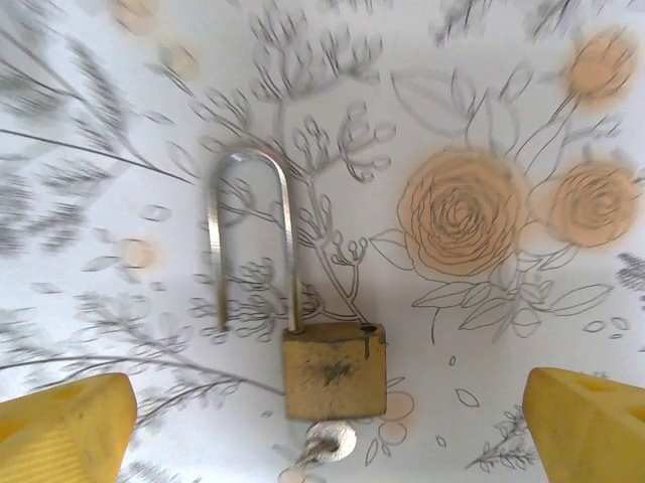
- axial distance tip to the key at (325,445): 1.3 centimeters.
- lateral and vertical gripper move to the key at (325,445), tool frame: Left: 0.1 centimeters / down: 3.7 centimeters.
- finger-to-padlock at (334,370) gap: 1.7 centimeters.
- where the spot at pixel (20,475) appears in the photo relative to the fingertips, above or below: Below.
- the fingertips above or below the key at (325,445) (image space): Above.
